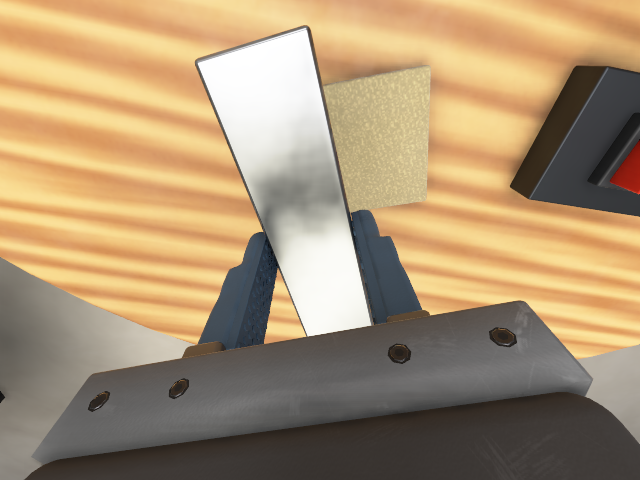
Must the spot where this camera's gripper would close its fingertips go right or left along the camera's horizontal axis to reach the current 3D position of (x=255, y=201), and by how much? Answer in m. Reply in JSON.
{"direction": "left", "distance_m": 0.026}

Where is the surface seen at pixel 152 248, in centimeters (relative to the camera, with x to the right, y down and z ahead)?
(-17.9, 0.9, 30.3)

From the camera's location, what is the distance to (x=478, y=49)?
0.21 m

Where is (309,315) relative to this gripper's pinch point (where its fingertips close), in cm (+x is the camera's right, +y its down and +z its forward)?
(-0.3, 4.7, 1.6)

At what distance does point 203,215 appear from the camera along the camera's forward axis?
283 millimetres

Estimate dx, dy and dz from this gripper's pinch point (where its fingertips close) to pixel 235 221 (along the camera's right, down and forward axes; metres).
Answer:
(-0.082, -0.017, 0.132)

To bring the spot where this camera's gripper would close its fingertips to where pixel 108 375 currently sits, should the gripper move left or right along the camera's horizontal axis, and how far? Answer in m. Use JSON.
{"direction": "left", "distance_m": 0.051}

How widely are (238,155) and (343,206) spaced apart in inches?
2.02

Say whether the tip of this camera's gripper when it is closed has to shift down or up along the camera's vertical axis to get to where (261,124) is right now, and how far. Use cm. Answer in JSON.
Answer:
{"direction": "up", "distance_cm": 4.4}

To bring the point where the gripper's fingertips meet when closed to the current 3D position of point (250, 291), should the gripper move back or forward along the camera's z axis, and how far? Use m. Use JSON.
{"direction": "back", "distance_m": 0.044}

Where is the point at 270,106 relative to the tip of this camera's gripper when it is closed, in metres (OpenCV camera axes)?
(-0.016, -0.050, -0.045)

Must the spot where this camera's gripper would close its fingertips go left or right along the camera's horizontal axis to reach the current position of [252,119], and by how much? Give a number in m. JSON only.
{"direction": "left", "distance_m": 0.023}

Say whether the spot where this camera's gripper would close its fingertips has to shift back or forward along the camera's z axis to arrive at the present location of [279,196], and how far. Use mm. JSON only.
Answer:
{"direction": "back", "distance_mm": 25}

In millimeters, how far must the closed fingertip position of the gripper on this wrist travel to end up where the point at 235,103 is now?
74

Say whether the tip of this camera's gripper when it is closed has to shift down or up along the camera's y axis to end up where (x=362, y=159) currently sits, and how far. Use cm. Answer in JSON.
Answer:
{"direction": "up", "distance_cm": 6.7}

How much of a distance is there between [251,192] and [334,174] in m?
0.04

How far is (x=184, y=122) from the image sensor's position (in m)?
0.24

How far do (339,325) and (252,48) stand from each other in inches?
5.78

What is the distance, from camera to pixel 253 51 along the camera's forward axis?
0.10m

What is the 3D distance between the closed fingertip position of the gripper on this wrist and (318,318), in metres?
0.05
